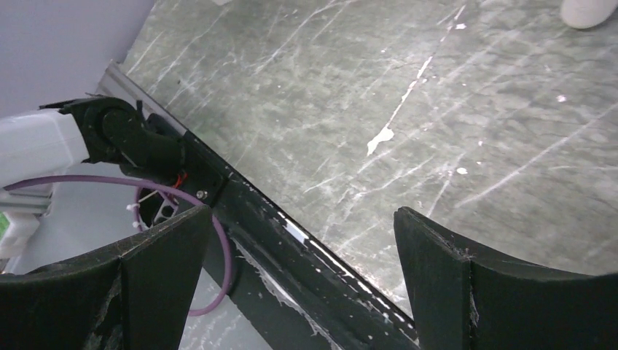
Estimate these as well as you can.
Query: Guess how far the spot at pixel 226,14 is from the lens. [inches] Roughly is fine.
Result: 18 in
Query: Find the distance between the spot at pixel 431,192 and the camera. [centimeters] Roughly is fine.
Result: 29 cm
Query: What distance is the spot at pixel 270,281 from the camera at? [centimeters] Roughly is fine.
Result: 34 cm
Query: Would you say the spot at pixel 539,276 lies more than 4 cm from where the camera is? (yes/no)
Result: yes
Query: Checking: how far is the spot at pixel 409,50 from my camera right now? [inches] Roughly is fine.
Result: 13 in
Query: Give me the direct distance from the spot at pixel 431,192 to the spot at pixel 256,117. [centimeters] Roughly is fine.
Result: 23 cm
